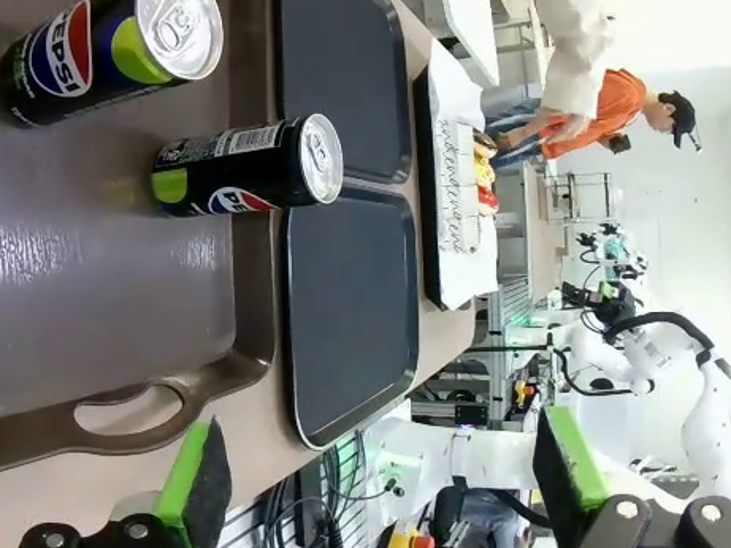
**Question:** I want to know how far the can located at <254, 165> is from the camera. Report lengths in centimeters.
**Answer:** About 31.5cm

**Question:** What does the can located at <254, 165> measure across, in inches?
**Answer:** About 1.9in

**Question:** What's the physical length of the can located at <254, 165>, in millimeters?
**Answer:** About 123mm

